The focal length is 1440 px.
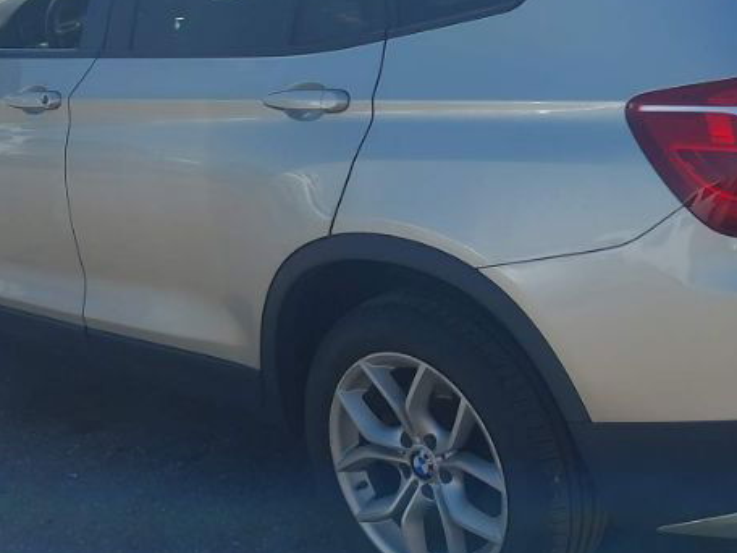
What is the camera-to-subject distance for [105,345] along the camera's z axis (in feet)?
13.7

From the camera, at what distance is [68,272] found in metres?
4.23

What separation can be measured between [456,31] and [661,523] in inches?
44.9

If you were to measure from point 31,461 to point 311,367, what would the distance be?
4.65 ft

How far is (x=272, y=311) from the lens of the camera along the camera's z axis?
357 cm

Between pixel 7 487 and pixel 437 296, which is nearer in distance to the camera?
pixel 437 296

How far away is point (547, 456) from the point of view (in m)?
3.08

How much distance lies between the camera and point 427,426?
3345 mm

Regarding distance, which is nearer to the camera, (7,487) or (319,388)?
(319,388)

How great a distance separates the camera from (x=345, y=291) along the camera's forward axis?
11.5 ft

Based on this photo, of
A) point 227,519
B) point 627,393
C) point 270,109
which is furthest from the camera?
point 227,519

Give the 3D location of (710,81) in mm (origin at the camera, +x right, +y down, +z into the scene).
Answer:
(653, -372, 2720)

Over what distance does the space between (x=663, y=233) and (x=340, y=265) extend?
2.94 ft

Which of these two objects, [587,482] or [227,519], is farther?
[227,519]

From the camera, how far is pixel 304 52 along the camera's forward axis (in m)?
3.48

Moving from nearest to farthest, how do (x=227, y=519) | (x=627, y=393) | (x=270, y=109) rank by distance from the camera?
(x=627, y=393), (x=270, y=109), (x=227, y=519)

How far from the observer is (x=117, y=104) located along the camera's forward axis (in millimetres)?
3915

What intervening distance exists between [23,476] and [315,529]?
3.45ft

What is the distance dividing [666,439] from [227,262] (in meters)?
1.29

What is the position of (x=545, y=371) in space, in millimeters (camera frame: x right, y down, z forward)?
(369, 196, 2998)

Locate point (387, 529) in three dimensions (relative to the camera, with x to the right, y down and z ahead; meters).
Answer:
(0.05, 0.62, 3.56)

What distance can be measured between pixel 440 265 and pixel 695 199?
612 mm

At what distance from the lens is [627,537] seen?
3.84m
